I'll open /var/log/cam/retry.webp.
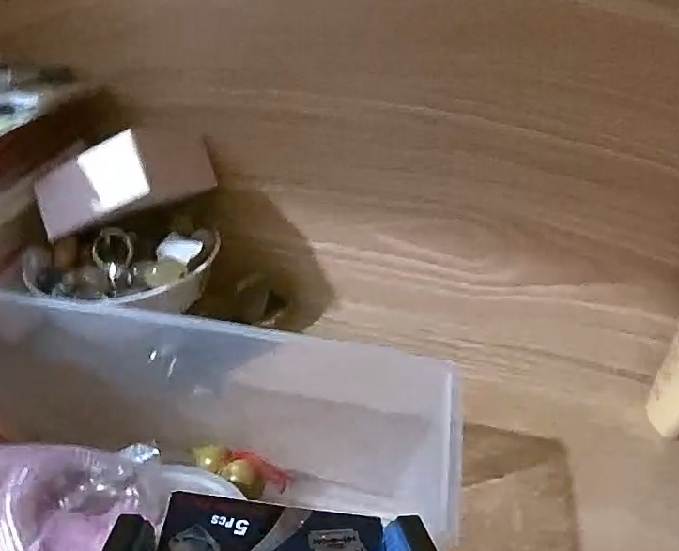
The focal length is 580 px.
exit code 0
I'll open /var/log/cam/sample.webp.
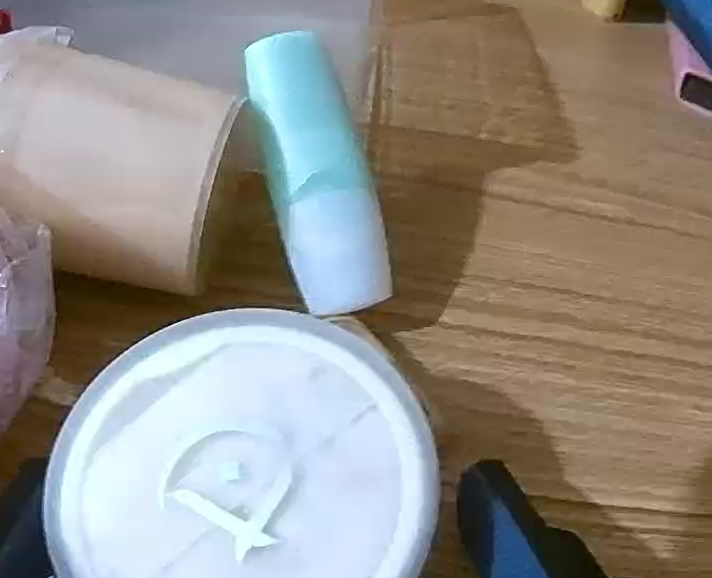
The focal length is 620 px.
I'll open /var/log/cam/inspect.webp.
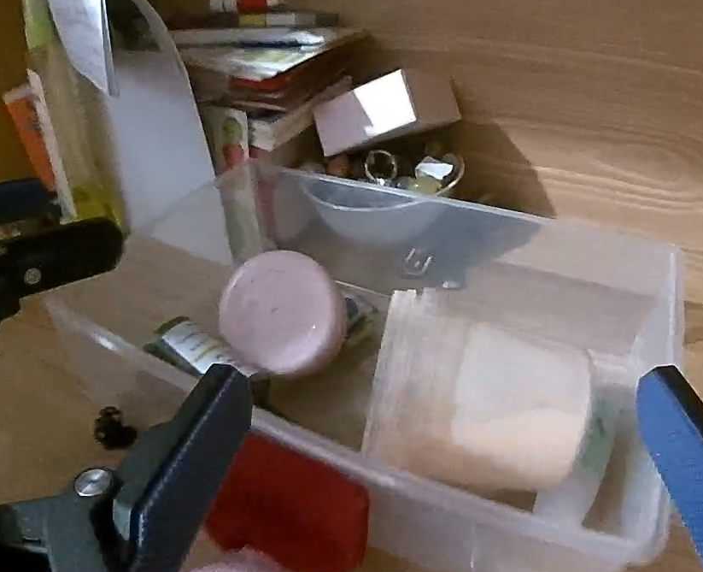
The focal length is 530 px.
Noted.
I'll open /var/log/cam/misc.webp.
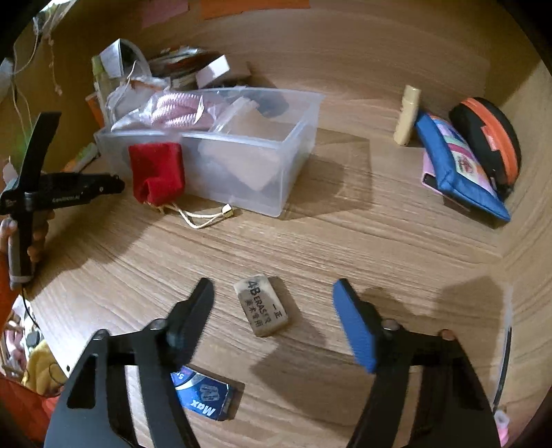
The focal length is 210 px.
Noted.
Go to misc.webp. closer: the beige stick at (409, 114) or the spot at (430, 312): the spot at (430, 312)
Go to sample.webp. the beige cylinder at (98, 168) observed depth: 126 mm
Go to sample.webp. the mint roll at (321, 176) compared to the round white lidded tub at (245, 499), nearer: the round white lidded tub
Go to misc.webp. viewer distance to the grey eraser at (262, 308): 128 mm
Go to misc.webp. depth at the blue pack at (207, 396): 92 mm
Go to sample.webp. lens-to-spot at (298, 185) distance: 144 mm
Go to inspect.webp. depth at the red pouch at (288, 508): 170 mm
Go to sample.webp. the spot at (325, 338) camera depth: 101 mm
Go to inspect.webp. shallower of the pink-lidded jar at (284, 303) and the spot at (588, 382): the spot at (588, 382)
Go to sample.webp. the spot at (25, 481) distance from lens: 89 mm
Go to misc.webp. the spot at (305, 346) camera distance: 120 mm
